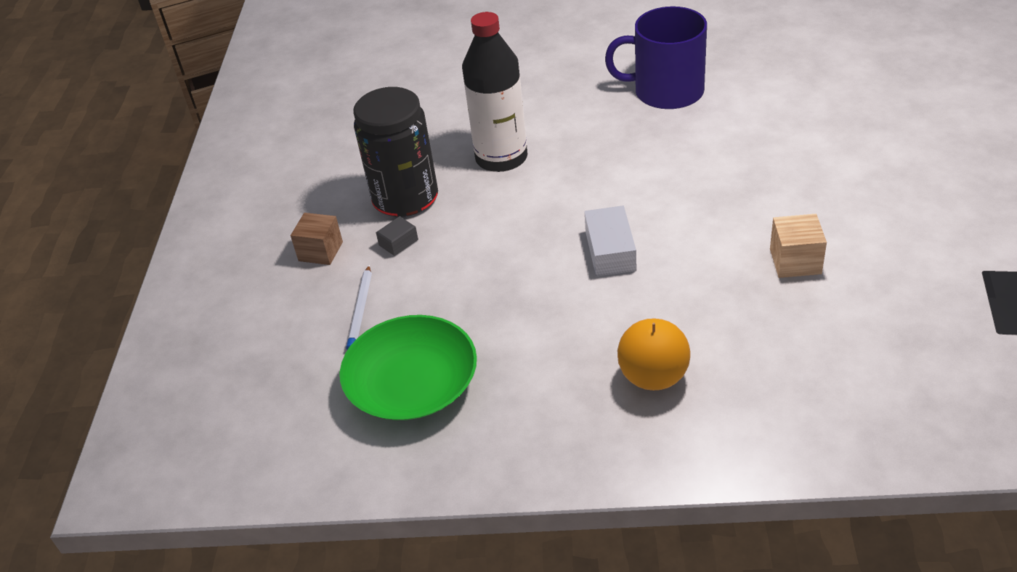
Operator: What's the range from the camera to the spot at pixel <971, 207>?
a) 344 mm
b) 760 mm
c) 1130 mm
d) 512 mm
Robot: c
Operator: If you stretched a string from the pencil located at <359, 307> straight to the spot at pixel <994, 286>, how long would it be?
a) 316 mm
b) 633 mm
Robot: b
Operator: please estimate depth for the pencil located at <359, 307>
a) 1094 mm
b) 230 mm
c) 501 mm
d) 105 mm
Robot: a
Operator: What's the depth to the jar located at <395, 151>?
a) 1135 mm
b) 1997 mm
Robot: a
